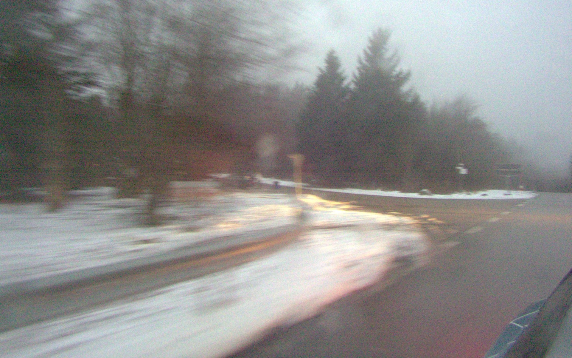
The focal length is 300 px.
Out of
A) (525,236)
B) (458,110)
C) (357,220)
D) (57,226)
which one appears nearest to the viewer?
(525,236)

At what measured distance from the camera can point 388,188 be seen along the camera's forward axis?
31.6 metres

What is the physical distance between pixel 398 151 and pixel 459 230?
106 feet

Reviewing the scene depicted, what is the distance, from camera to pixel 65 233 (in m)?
6.81

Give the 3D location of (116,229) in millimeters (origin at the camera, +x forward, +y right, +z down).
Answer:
(6829, -3827, 1190)

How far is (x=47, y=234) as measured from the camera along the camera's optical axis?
22.1 ft

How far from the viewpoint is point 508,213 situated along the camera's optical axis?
1173 centimetres

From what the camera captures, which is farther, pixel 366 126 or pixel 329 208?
pixel 366 126

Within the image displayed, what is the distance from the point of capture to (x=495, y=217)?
35.1 ft

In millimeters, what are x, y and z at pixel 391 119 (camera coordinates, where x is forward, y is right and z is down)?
(37966, 13953, -6876)

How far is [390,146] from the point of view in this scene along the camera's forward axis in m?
39.6

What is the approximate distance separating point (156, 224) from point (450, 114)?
43603mm

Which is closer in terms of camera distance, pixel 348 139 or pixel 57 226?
pixel 57 226

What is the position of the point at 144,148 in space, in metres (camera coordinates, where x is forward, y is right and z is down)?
(7.10, -3.31, -0.62)

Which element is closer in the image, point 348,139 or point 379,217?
point 379,217

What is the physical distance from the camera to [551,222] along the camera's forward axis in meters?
9.91

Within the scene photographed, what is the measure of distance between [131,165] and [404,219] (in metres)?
8.57

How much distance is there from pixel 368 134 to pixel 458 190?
45.2 feet

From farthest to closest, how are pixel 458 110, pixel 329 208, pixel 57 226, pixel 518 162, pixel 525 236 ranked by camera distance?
pixel 458 110, pixel 518 162, pixel 329 208, pixel 57 226, pixel 525 236

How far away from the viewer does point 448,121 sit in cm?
3919

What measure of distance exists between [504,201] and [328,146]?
2029cm

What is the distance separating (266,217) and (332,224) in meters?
2.20

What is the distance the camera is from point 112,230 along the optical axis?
22.2ft
